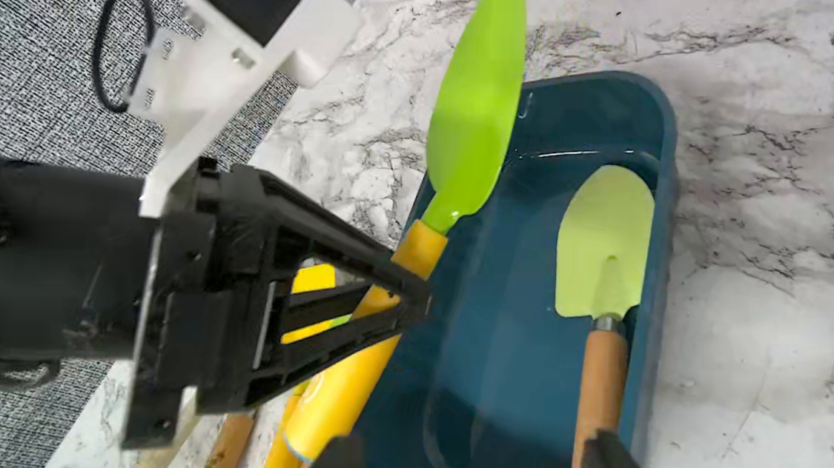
**Question:** Is the gripper located left or right of the wooden handle at (604, 360) in the camera view?
**Answer:** Left

**Question:** one word, left or right: which side of the yellow handle at (342, 407) is the wooden handle at (604, 360) on in the picture?
**Answer:** Right

